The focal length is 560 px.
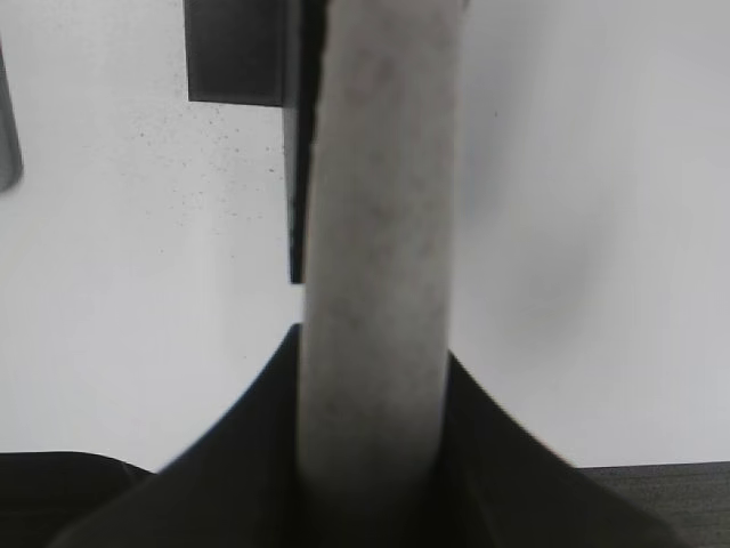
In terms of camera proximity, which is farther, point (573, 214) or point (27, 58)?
point (573, 214)

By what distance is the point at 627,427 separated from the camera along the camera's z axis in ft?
0.97

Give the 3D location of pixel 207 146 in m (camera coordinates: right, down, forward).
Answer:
(-0.054, -0.036, 0.190)

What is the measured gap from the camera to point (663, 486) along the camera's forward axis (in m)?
0.33

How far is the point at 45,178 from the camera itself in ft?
0.62

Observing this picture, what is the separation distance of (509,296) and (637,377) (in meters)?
0.09

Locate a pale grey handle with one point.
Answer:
(382, 228)

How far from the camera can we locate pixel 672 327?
0.27 m

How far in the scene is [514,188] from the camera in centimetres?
21.5

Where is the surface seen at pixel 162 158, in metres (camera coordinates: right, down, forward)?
(-0.069, -0.032, 0.190)

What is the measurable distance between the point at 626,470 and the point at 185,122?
29.6cm

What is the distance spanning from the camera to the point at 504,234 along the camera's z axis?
0.738 feet

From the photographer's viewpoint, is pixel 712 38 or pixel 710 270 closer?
pixel 712 38

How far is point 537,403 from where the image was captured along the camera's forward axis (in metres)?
0.28

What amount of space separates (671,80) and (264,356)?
0.19m

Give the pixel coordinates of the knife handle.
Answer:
(382, 263)

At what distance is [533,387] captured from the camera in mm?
272

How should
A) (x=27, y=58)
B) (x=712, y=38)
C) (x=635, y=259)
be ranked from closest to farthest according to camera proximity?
(x=27, y=58)
(x=712, y=38)
(x=635, y=259)

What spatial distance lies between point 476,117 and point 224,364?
143 millimetres
